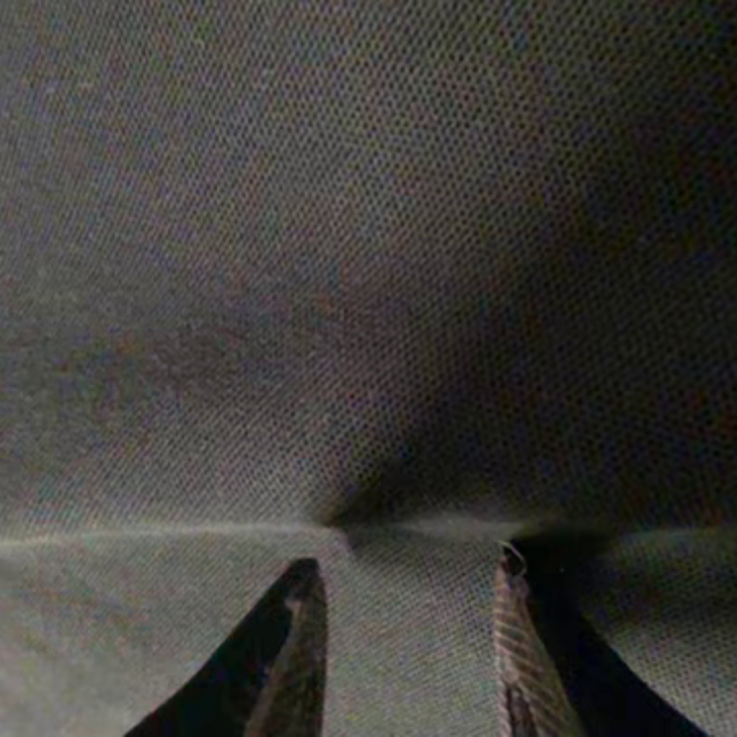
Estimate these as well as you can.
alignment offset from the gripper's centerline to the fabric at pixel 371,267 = 0.5 cm to the left and 4.7 cm up
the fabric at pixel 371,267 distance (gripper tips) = 4.9 cm
